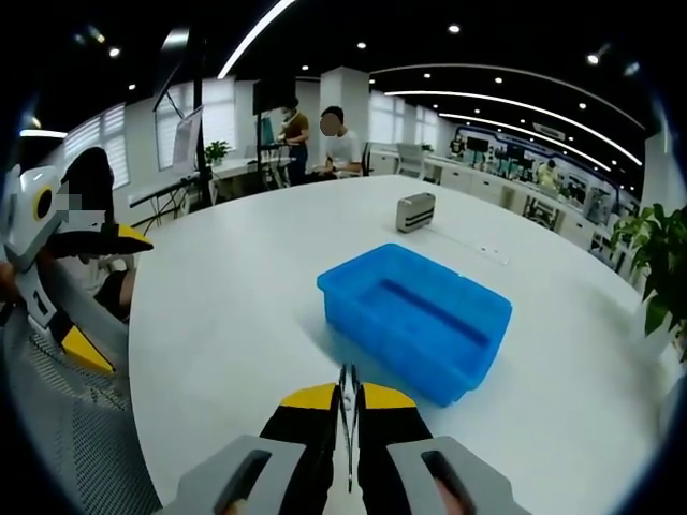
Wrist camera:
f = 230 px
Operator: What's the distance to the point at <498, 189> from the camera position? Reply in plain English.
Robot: Relative to the camera, the point at <498, 189> sits at a depth of 1.90 meters.
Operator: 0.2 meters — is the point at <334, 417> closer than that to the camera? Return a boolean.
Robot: True
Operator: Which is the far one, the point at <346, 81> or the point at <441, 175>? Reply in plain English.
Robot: Depth comparison of the point at <346, 81> and the point at <441, 175>: the farther is the point at <346, 81>.
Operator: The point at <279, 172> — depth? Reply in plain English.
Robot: Looking through the camera, the point at <279, 172> is about 2.13 meters away.
